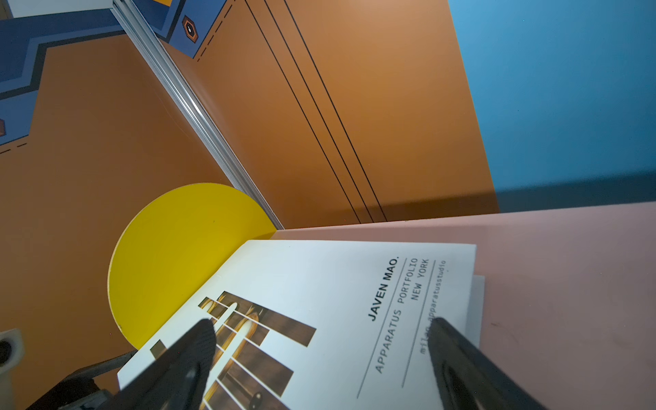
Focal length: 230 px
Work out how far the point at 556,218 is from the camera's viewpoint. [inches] About 6.0 in.
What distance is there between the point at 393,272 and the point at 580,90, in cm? About 29.4 cm.
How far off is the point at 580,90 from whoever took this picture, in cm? About 24.9 cm.
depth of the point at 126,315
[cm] About 22.3 cm.
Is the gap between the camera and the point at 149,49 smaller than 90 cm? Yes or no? Yes.
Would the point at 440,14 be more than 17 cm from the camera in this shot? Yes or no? Yes.
